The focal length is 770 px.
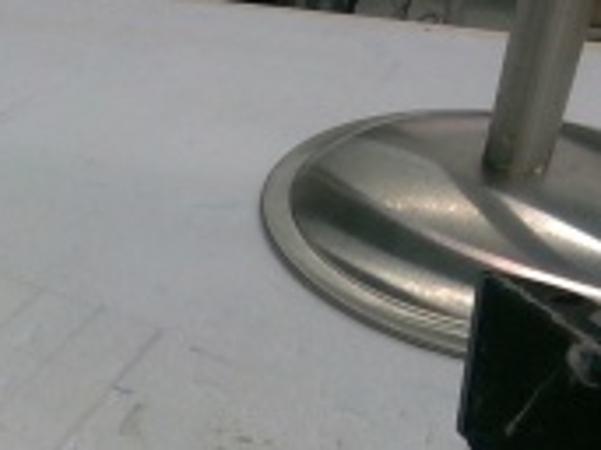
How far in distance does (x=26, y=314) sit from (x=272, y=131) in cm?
13.5

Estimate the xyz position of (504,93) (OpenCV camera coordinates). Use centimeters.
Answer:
(5.6, -3.7, 24.0)

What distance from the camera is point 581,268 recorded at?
22.0 cm

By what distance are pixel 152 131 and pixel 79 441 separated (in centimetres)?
16.1

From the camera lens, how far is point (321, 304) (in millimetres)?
213

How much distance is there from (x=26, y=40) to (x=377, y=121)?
19.6 centimetres

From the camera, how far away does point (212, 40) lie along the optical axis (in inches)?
15.35

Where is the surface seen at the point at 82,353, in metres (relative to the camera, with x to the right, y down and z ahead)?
(-0.055, 0.033, 0.187)

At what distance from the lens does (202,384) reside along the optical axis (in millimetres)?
182

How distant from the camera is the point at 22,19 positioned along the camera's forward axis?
41.8cm

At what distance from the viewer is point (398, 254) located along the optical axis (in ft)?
0.74

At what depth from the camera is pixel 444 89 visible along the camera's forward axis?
34.3 centimetres

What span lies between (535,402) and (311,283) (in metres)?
0.13

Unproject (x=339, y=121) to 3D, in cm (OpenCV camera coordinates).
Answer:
(1.3, -4.0, 31.4)

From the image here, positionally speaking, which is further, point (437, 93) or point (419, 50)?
point (419, 50)

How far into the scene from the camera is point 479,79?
354mm

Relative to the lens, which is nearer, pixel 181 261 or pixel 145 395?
pixel 145 395

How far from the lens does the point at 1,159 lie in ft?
0.91

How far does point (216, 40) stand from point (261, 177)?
14.3 centimetres

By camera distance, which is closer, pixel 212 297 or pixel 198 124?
pixel 212 297

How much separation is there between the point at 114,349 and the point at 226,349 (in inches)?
1.13

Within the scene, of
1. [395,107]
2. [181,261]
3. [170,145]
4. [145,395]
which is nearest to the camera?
[145,395]

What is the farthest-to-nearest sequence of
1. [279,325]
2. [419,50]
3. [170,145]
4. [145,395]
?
[419,50] → [170,145] → [279,325] → [145,395]
